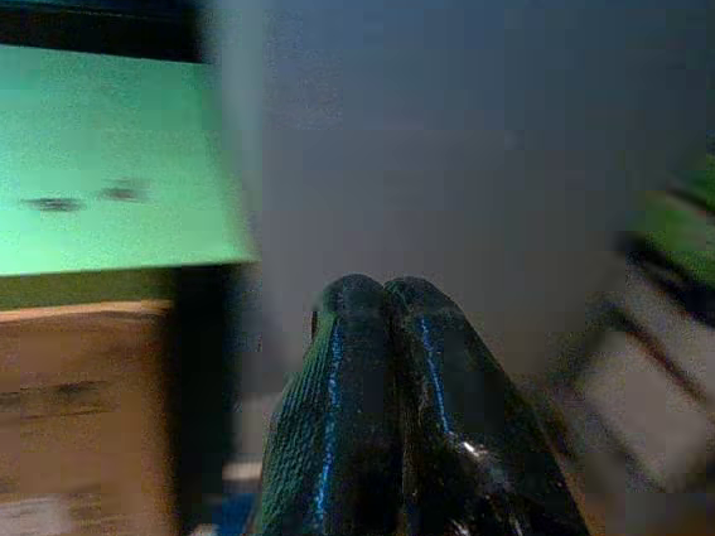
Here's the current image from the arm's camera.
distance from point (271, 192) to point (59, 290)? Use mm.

roughly 187 mm

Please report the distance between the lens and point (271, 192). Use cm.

roughly 43.9 cm

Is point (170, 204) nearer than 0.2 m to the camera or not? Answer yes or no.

no

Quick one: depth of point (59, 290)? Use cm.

roughly 39.8 cm

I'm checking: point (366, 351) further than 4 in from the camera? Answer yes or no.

no

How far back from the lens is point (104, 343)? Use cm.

roughly 41.9 cm

